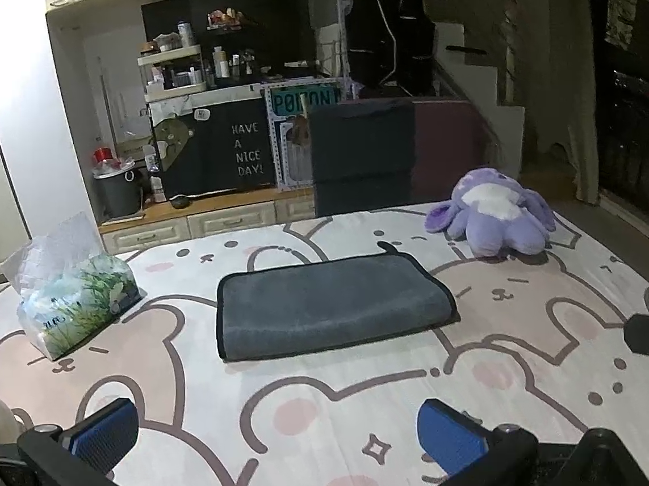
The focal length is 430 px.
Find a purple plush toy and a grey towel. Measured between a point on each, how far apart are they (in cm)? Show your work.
Purple plush toy: at (495, 219), depth ≈ 59.0 cm
Grey towel: at (330, 304), depth ≈ 54.2 cm
Offset across the image ≈ 30.2 cm
Depth offset = 59.0 − 54.2 = 4.8 cm
Total distance = √(offset across the image² + depth offset²) = √(30.2² + 4.8²) = 30.6 cm
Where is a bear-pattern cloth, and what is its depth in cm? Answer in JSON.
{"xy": [222, 401], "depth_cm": 44.6}
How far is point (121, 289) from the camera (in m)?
0.59
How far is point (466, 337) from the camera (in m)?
0.48
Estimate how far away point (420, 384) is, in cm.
43.2
